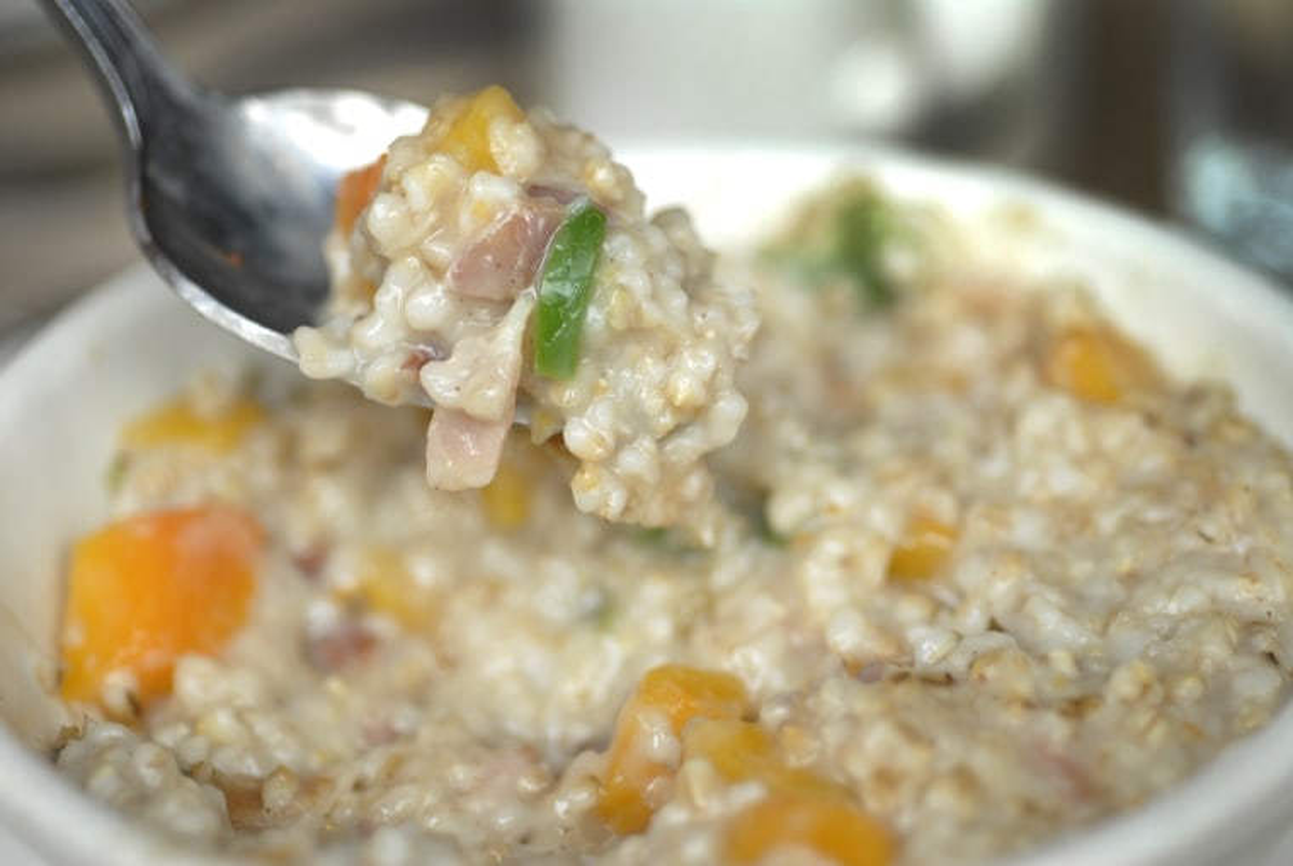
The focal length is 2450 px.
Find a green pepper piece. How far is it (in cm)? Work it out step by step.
Location: (567, 290)
Endpoints: (550, 378), (586, 199)
Apparent span = sqrt((586 - 550)^2 + (378 - 199)^2) = 183 px
True span ≈ 1.4 cm
Depth = focal length * true span / apparent span = 2450 * 1.4 / 183 = 18.7 cm
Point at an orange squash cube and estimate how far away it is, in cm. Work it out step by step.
Location: (155, 596)
Endpoints: (62, 681), (250, 518)
Apparent span = sqrt((250 - 62)^2 + (681 - 518)^2) = 249 px
True span ≈ 2.1 cm
Depth = focal length * true span / apparent span = 2450 * 2.1 / 249 = 20.7 cm
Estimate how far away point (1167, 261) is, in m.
0.224
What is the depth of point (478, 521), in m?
0.214
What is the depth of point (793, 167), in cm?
24.1
